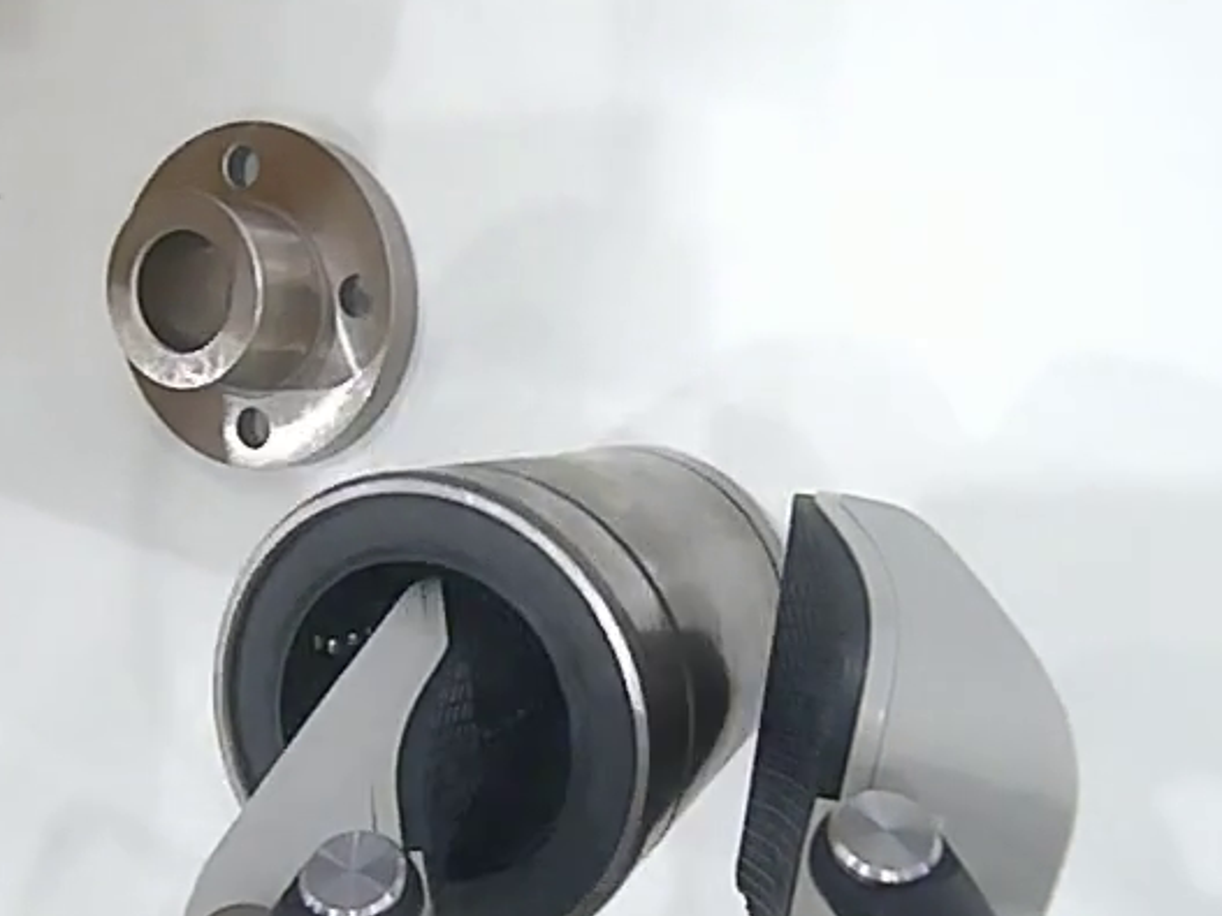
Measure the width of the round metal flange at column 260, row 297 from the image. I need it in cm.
4.7 cm.

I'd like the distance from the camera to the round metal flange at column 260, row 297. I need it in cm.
16.9 cm.

